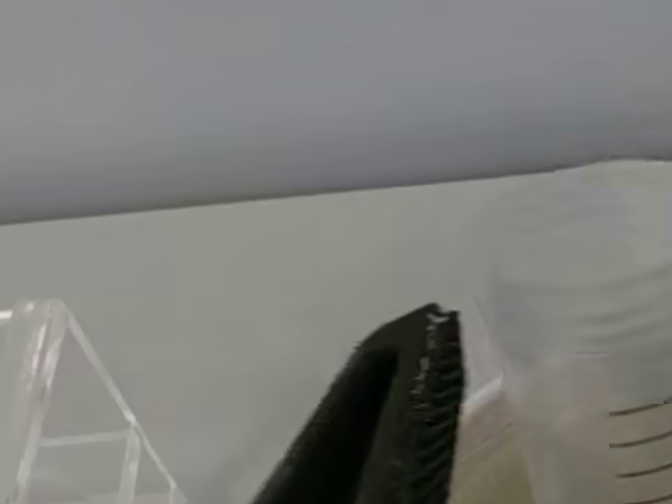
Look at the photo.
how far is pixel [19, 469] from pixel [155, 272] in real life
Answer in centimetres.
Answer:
My estimate is 12.9 centimetres.
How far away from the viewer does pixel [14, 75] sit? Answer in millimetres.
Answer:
Somewhere near 313 millimetres.
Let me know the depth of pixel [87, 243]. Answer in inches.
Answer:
Roughly 12.8 inches.
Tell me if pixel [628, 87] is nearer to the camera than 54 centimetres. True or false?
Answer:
true
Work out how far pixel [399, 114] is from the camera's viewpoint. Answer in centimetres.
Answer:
Its depth is about 31.6 centimetres.
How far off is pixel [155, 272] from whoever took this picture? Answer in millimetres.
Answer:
312 millimetres from the camera.
